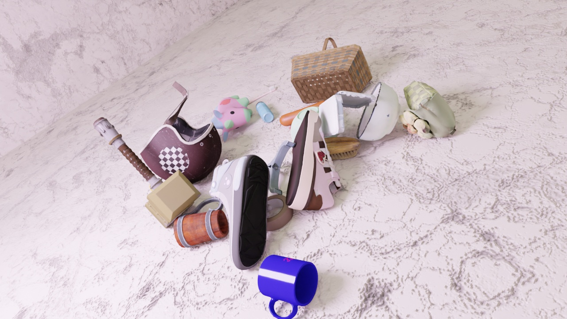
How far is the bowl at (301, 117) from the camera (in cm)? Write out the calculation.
Edge pixels: (318, 107), (291, 138)
Physical size parallel to the image plane ≈ 12.2 cm
Size in the image = sqrt((318 - 291)^2 + (138 - 107)^2) = 41 px
Focal length ≈ 410 px
Depth = focal length * physical size / size in the image = 410 * 12.2 / 41 = 122.0 cm
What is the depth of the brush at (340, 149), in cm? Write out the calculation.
Edge pixels: (327, 147), (360, 146)
Physical size parallel to the image plane ≈ 8.7 cm
Size in the image = sqrt((360 - 327)^2 + (147 - 146)^2) = 33 px
Depth = focal length * physical size / size in the image = 410 * 8.7 / 33 = 108.1 cm
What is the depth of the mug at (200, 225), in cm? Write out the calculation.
Edge pixels: (173, 231), (226, 216)
Physical size parallel to the image plane ≈ 13.5 cm
Size in the image = sqrt((226 - 173)^2 + (231 - 216)^2) = 55 px
Depth = focal length * physical size / size in the image = 410 * 13.5 / 55 = 100.6 cm
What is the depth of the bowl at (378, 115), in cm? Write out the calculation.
Edge pixels: (391, 87), (367, 141)
Physical size parallel to the image plane ≈ 14.9 cm
Size in the image = sqrt((391 - 367)^2 + (141 - 87)^2) = 59 px
Depth = focal length * physical size / size in the image = 410 * 14.9 / 59 = 103.5 cm
